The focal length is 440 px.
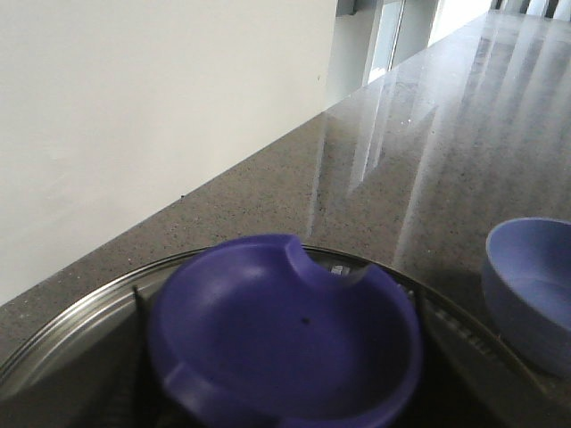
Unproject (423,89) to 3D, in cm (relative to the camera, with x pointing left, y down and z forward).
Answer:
(-26.6, -20.7, 85.7)

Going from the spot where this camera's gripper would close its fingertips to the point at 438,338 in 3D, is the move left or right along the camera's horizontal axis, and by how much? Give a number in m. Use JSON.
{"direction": "right", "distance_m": 0.033}

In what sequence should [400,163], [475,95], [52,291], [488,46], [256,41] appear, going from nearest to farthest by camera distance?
[52,291], [256,41], [400,163], [475,95], [488,46]

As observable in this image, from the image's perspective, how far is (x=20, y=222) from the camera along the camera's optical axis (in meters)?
0.321

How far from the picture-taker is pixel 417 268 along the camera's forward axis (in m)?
0.415

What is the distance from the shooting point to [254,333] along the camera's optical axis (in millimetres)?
101

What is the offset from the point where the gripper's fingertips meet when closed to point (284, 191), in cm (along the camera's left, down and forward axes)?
(0.2, -3.9, 38.8)

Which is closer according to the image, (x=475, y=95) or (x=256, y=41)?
(x=256, y=41)

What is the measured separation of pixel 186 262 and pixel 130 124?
295mm

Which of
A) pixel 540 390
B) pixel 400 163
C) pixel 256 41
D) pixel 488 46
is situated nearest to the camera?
pixel 540 390

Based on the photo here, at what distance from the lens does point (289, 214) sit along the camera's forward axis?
468mm

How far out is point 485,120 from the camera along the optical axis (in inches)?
29.44

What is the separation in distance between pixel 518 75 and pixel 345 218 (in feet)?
2.441

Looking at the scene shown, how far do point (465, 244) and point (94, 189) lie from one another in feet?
1.174

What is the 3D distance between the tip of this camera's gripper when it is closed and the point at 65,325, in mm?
88

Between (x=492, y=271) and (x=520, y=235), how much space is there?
81 millimetres

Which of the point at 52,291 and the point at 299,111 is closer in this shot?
the point at 52,291

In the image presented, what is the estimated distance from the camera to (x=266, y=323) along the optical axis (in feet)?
0.341

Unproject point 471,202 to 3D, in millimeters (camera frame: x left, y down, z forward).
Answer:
(-219, 8, 523)

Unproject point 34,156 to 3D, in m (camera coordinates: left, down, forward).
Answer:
(0.176, -0.028, 0.311)

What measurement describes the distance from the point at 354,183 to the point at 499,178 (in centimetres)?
20.0

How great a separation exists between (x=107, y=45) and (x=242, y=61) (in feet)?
0.567

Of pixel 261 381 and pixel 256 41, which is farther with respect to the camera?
pixel 256 41

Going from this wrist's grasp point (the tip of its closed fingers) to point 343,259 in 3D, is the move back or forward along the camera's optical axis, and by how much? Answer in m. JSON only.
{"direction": "forward", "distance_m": 0.073}

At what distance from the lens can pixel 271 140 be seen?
0.596m

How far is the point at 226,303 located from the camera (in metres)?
0.105

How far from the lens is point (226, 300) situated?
0.106 meters
